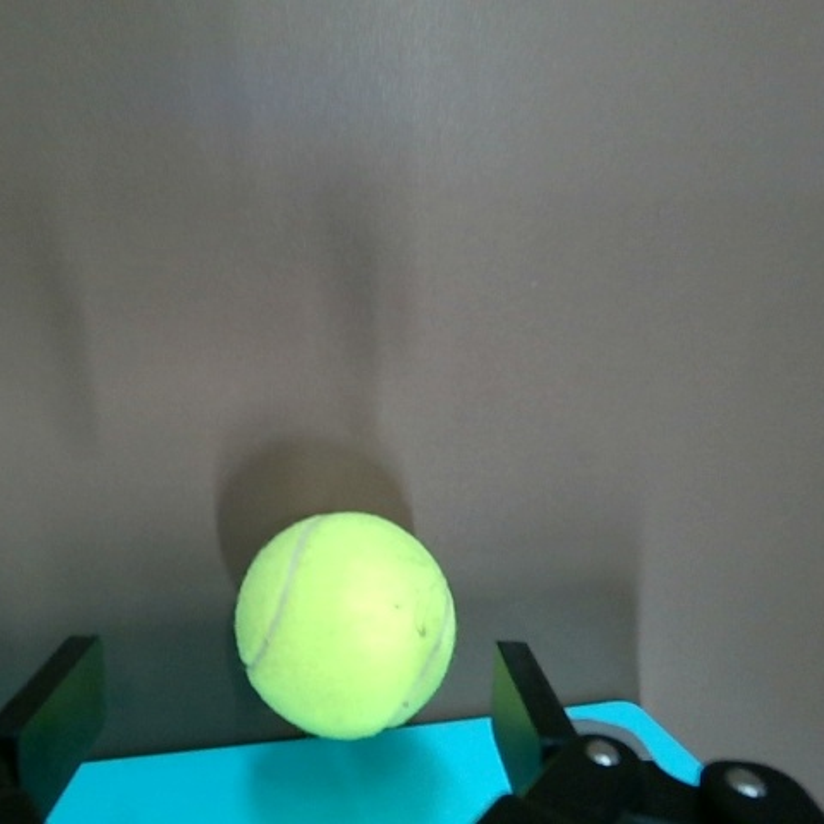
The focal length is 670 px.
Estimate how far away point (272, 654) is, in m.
0.19
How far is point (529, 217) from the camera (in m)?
0.22
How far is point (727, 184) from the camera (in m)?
0.23
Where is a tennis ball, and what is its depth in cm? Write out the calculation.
Location: (345, 625)
Opposite edges: (345, 512), (345, 739)
Size in pixels = 739 - 512 = 227 px
Actual size: about 6.4 cm
Depth = focal length * actual size / size in pixels = 670 * 6.4 / 227 = 18.9 cm
